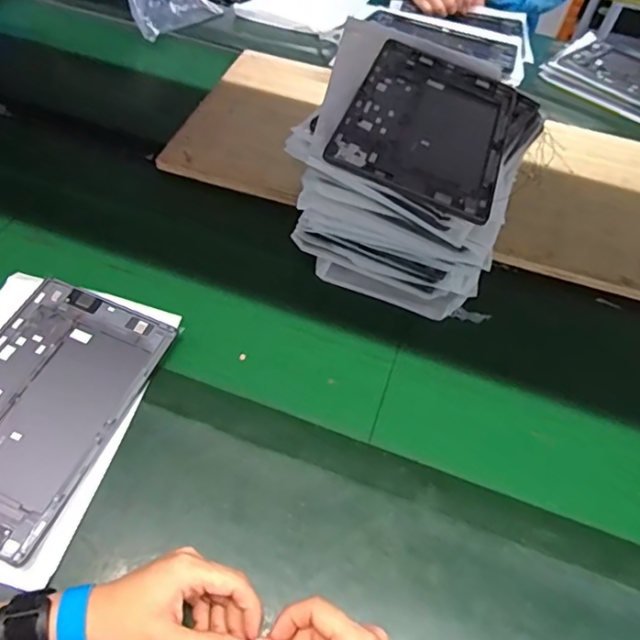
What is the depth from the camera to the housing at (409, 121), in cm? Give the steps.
Edge pixels: (351, 99), (501, 162)
True size parallel to the image plane: about 17.7 cm
Size in pixels = sqrt((501 - 351)^2 + (162 - 99)^2) = 163 px
Focal length: about 540 px
Depth = focal length * true size / size in pixels = 540 * 17.7 / 163 = 58.6 cm
